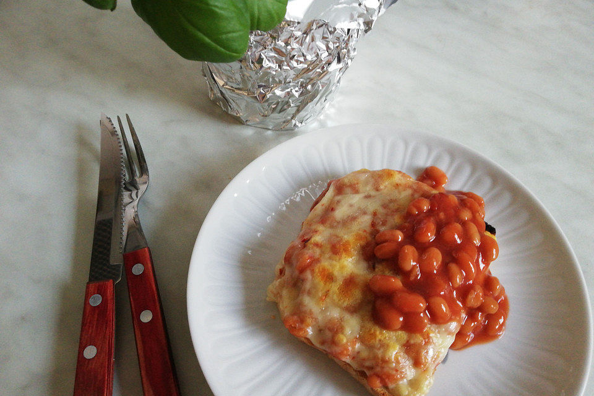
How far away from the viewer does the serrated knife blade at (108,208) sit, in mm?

379 millimeters

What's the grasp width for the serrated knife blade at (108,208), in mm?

16 millimeters

